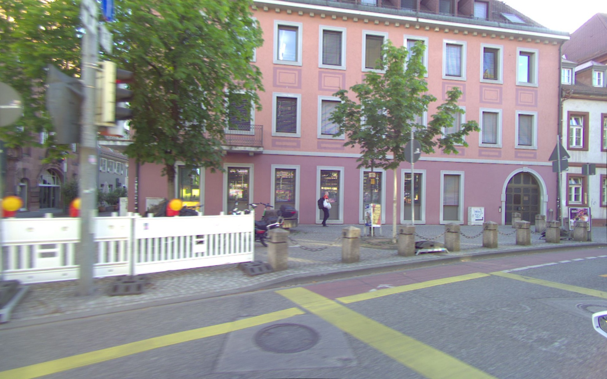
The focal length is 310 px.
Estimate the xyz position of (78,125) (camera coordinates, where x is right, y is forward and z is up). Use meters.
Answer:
(-3.21, 4.40, 0.91)

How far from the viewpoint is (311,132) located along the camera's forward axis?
54.0 feet

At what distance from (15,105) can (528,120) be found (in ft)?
75.4

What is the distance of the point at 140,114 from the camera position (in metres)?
8.17

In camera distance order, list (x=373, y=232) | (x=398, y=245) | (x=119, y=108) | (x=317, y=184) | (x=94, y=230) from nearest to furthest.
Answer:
1. (x=119, y=108)
2. (x=94, y=230)
3. (x=398, y=245)
4. (x=373, y=232)
5. (x=317, y=184)

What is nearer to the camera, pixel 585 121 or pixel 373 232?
pixel 373 232

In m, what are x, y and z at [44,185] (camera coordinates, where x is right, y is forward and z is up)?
(-26.44, 31.51, 0.64)

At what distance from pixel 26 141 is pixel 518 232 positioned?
547 inches

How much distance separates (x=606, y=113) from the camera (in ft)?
64.5

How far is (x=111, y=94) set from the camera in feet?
14.8

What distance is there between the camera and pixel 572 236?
11.8 m

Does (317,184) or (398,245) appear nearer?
(398,245)

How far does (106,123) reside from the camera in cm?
485

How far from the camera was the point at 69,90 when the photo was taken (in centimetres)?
427

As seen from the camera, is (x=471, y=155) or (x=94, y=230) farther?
(x=471, y=155)

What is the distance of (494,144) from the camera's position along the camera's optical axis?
1837 cm

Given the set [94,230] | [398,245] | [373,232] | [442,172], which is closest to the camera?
[94,230]

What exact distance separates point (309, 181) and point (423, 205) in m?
6.64

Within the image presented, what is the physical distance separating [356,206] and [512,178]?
10106 millimetres

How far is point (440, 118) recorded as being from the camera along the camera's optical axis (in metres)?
9.13

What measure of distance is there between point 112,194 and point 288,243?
1112 inches

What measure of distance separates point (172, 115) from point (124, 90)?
14.6ft

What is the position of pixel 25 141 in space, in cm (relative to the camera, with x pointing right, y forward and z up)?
(-633, 703, 108)
